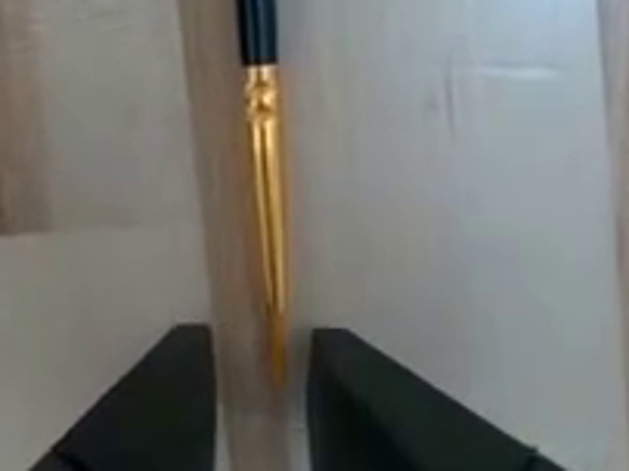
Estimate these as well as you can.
pixel [426, 280] camera depth (mm): 110
3D dist pixel [497, 122] to pixel [426, 280] (mm): 18
pixel [268, 330] distance from lens (mm): 110
sensor-to-pixel [323, 168] distance (mm): 108
